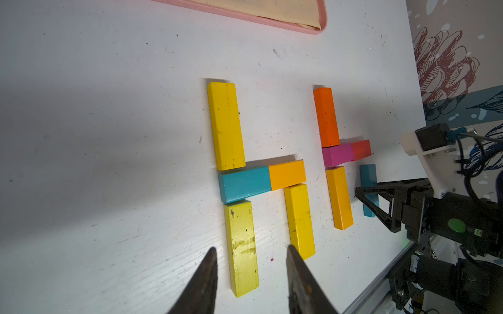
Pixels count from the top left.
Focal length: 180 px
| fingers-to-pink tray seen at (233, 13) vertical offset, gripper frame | 0.134 m up |
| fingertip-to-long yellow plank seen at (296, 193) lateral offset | 0.061 m right |
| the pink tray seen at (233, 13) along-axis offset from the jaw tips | 0.201 m |
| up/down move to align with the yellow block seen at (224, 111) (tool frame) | 0.039 m up |
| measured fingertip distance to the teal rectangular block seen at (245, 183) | 0.104 m |
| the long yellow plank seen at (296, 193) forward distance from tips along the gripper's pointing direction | 0.124 m |
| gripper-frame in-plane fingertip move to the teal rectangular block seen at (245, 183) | 0.006 m left / 0.029 m down |
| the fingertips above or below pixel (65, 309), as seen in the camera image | above |
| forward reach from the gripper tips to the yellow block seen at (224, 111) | 0.129 m |
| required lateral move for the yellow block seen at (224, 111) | left |
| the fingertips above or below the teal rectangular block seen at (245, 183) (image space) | below |
